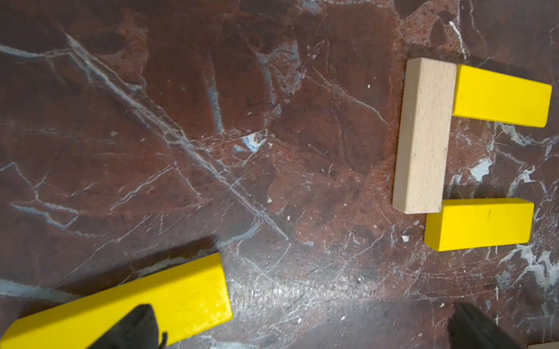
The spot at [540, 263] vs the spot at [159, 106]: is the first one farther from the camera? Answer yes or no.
yes
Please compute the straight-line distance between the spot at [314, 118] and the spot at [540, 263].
24.6 centimetres
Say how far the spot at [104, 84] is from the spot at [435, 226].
20.6 centimetres
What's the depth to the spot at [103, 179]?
15.0 centimetres
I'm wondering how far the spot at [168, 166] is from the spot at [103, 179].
2.9 centimetres
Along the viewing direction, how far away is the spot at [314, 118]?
17.3 centimetres
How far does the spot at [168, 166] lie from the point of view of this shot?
15.7 centimetres
